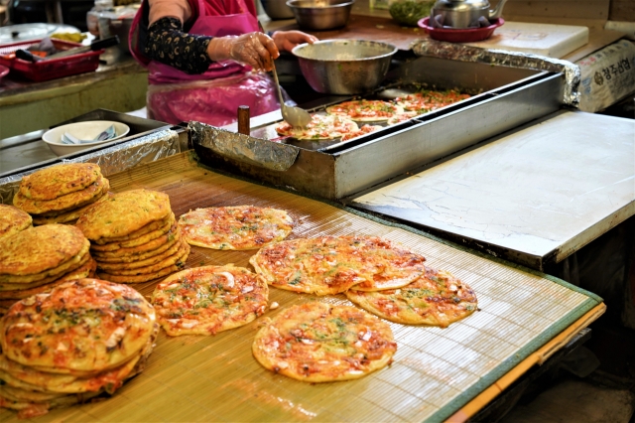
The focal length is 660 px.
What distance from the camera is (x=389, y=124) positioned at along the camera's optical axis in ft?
12.9

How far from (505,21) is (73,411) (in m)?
5.05

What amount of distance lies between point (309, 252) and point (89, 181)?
904mm

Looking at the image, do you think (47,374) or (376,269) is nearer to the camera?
(47,374)

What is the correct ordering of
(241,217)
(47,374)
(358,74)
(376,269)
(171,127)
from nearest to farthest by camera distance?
(47,374) → (376,269) → (241,217) → (171,127) → (358,74)

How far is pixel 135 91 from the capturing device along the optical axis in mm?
5547

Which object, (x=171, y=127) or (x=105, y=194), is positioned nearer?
(x=105, y=194)

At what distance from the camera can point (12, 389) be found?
1.79m

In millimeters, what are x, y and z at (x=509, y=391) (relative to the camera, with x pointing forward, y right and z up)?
(1863, 542, -508)

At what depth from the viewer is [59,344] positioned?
5.73 ft

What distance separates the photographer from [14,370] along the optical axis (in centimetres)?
176

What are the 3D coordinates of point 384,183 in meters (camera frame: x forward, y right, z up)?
(3.18, 0.32, 0.14)

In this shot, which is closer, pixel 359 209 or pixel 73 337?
pixel 73 337

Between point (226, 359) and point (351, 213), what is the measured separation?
1.10 metres

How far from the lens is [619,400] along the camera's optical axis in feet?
11.0

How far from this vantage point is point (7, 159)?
4.06 m

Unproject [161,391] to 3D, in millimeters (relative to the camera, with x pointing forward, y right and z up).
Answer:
(1856, -440, -507)

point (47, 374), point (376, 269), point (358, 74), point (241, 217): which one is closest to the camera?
point (47, 374)

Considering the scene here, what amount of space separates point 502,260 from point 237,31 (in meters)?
2.64

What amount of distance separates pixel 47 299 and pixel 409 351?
1065 millimetres

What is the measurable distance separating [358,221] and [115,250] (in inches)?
40.2

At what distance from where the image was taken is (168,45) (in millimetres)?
3947

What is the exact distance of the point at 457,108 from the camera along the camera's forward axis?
11.7ft
